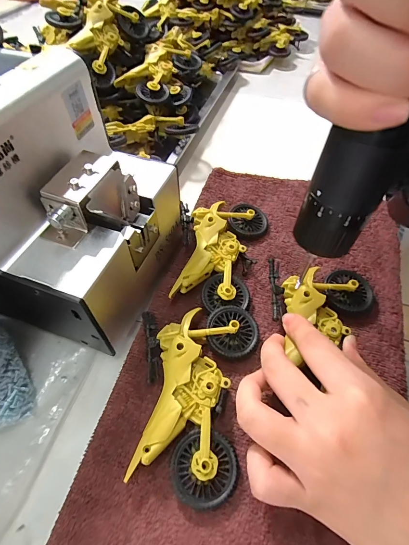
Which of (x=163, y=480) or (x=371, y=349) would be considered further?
(x=371, y=349)

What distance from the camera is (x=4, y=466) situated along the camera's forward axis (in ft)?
0.584

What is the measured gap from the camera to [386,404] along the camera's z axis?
0.478 feet

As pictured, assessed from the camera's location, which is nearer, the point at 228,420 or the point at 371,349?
the point at 228,420

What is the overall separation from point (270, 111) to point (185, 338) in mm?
384

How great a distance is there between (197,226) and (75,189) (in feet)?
0.378

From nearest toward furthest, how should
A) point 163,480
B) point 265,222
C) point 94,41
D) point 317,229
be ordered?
point 317,229 → point 163,480 → point 265,222 → point 94,41

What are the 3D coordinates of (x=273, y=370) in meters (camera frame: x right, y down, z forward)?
(0.039, 0.055, 0.176)

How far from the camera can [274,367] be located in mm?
177

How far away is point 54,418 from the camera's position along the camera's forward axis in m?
0.193

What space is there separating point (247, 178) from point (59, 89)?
20.5 centimetres

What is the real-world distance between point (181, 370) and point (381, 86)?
173 millimetres

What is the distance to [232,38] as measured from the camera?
1.648ft

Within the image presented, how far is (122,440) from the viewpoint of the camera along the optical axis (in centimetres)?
19.0

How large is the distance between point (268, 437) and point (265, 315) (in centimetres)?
9.9

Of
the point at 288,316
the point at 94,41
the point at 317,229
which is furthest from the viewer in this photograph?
the point at 94,41

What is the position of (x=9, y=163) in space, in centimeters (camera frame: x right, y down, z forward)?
(-10.1, -5.7, 15.9)

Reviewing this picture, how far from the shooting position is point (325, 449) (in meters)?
0.145

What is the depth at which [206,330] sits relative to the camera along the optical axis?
21.2 centimetres

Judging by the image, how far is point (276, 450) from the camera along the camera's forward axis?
0.508 feet

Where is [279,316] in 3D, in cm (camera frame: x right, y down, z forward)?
(5.5, 3.2, 22.5)

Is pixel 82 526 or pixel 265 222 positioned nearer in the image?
pixel 82 526

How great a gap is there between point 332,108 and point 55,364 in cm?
22.8
